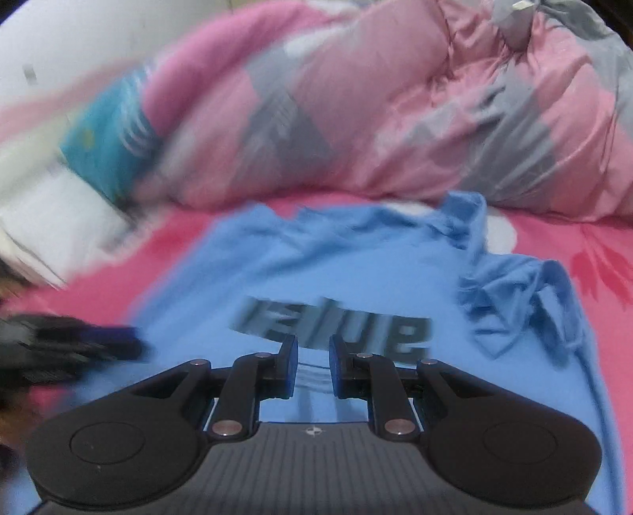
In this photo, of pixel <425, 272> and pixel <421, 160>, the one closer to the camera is pixel <425, 272>.
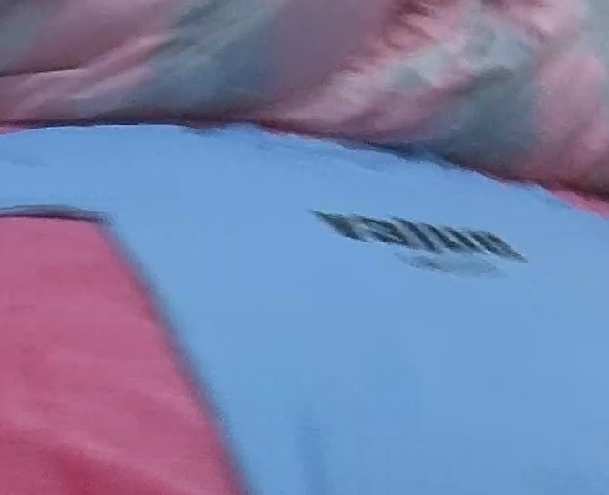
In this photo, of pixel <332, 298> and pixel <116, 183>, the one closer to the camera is pixel <332, 298>.
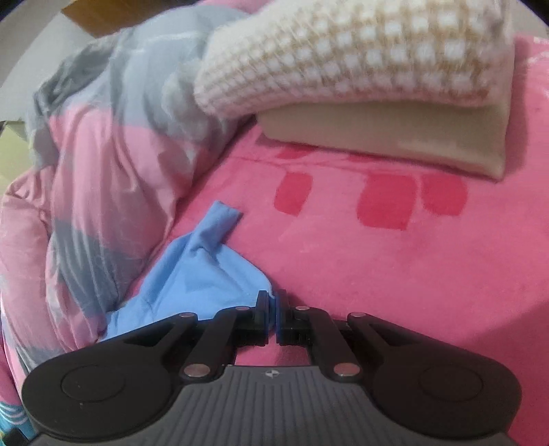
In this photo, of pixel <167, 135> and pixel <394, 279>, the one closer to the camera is pixel <394, 279>.
